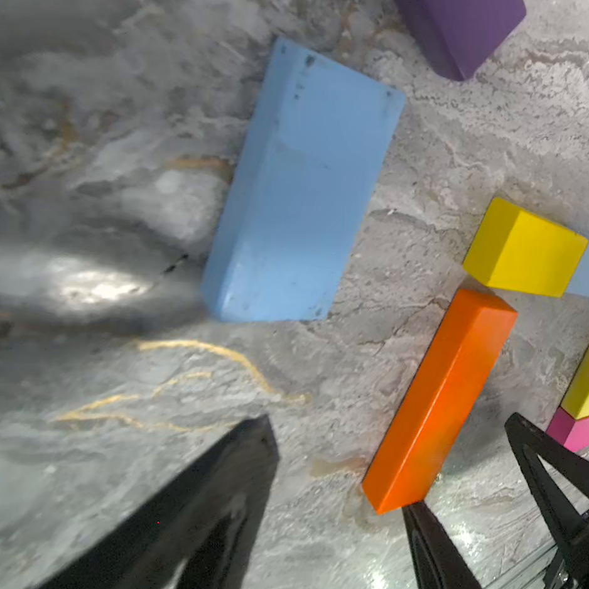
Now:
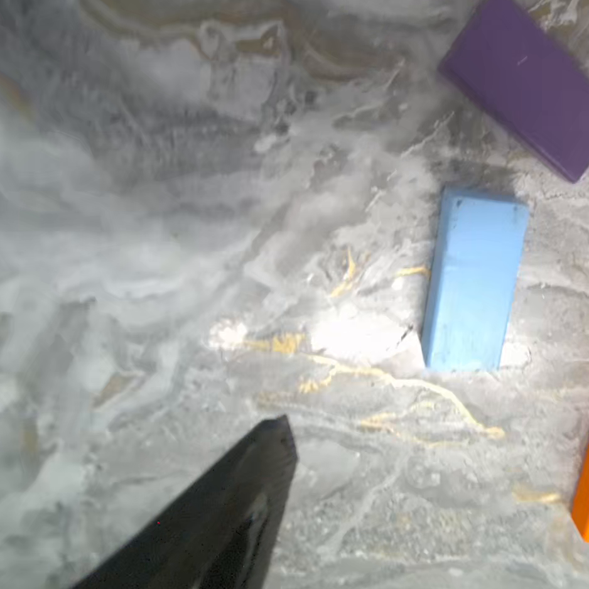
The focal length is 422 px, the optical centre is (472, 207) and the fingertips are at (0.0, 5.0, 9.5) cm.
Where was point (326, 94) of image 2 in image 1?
out of view
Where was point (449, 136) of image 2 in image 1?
out of view
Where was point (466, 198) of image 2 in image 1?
[322, 57]
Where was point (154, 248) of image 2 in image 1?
out of view
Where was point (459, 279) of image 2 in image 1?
[291, 182]
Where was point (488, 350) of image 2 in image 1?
[318, 292]
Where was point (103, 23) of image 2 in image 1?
out of view
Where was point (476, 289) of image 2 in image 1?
[318, 202]
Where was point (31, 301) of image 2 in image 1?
out of view
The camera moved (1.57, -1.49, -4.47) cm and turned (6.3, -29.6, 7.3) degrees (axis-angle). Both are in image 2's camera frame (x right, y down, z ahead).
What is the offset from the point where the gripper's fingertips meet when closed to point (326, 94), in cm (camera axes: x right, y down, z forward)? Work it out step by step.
In image 1: out of view, so can't triangulate
Estimated depth ≈ 13.3 cm
Right of the camera ≈ -4.6 cm
Down from the camera ≈ -3.3 cm
Offset = (right, down, depth) - fingertips = (-4.6, -3.3, 13.3) - (0.0, 5.0, 9.5) = (-4.6, -8.3, 3.8) cm
Between the fingers? no
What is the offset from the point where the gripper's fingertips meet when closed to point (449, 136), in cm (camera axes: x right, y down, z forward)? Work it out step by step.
In image 1: out of view, so can't triangulate
Estimated depth ≈ 14.8 cm
Right of the camera ≈ -0.8 cm
Down from the camera ≈ -2.3 cm
Offset = (right, down, depth) - fingertips = (-0.8, -2.3, 14.8) - (0.0, 5.0, 9.5) = (-0.8, -7.3, 5.3) cm
Between the fingers? no
